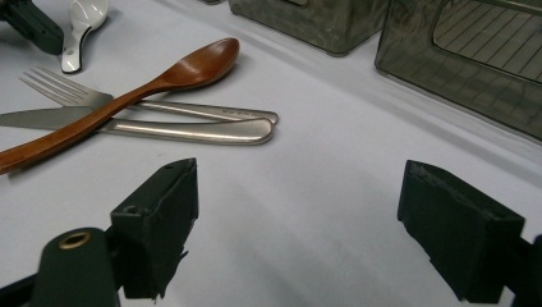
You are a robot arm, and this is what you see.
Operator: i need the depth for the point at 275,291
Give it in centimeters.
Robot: 11.7 centimeters
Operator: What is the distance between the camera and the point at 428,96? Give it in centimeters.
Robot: 18.5 centimeters
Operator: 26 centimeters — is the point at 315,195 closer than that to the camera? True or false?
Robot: true
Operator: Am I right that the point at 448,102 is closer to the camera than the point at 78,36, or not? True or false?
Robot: true
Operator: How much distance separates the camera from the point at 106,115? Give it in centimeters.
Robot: 18.8 centimeters
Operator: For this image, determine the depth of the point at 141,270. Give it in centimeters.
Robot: 6.4 centimeters
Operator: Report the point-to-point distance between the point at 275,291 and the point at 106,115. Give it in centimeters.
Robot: 15.8 centimeters
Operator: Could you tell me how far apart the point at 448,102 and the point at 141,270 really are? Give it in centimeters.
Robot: 19.3 centimeters
